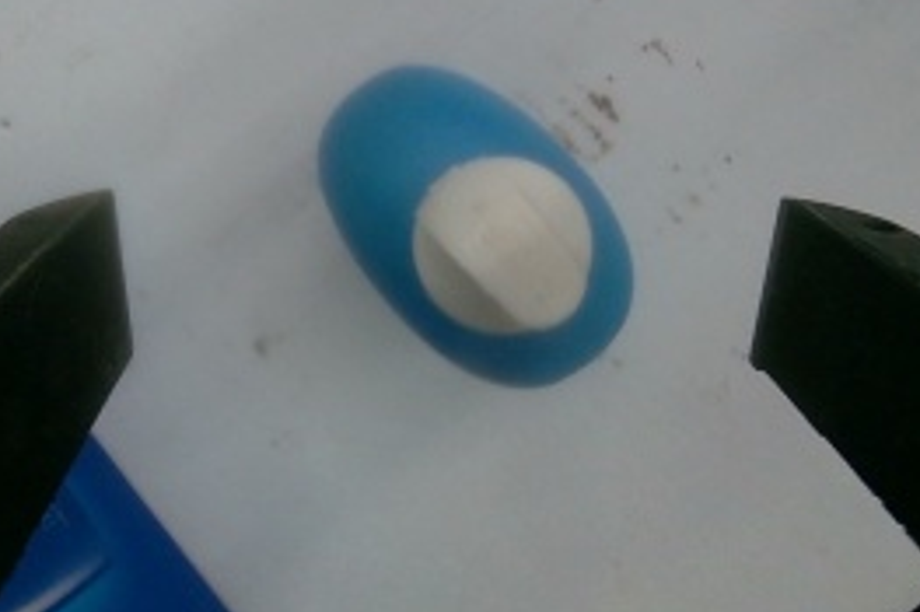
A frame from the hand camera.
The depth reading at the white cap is 5.1 in.
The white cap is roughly 1.2 in across.
